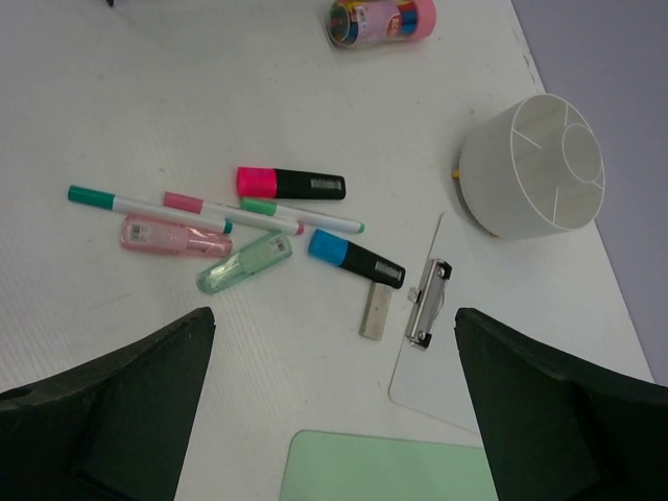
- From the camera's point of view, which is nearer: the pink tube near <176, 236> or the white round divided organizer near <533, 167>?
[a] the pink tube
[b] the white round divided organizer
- a
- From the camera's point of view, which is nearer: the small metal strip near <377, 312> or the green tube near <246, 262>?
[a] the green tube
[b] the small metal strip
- a
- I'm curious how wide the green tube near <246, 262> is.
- 2.4 centimetres
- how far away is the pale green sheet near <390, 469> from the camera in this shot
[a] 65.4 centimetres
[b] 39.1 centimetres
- b
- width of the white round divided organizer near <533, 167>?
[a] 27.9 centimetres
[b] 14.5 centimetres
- b
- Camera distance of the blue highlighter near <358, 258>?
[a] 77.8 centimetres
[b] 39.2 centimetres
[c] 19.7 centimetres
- b
